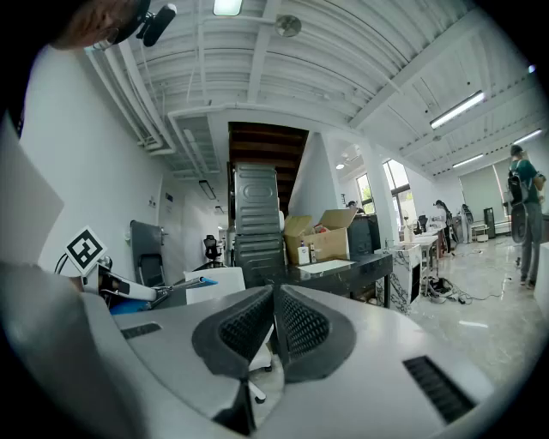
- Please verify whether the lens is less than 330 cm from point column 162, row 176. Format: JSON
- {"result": true}
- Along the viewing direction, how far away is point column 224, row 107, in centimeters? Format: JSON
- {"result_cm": 124.2}
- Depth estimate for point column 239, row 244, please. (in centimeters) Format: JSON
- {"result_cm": 131.6}
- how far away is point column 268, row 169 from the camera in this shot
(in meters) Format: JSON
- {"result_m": 1.525}
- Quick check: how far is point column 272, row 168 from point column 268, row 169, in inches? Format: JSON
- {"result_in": 2.3}
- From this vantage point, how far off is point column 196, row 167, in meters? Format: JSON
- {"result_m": 2.297}
